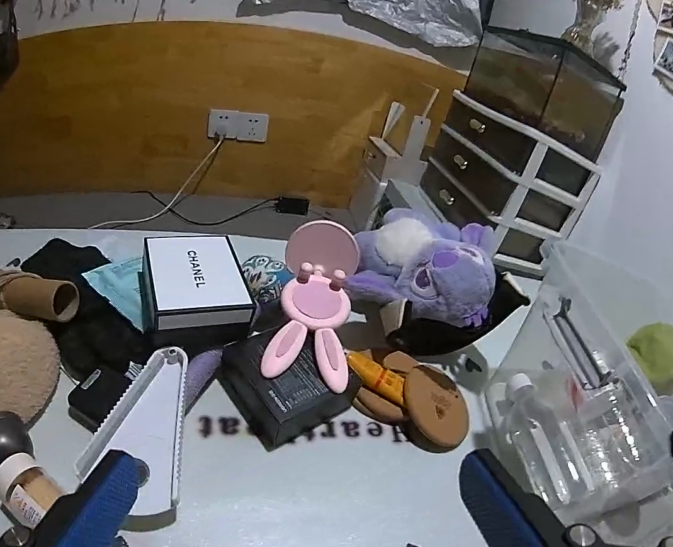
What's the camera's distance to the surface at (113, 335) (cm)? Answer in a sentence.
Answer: I'd estimate 34.3cm.
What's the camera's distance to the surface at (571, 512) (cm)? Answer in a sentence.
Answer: I'd estimate 29.2cm.
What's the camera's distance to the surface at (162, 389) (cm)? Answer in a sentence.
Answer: I'd estimate 30.2cm.
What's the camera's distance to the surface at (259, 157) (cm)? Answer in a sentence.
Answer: I'd estimate 109.3cm.
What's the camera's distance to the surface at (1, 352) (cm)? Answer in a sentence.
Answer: I'd estimate 22.9cm.
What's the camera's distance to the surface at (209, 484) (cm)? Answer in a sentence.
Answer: I'd estimate 27.7cm.
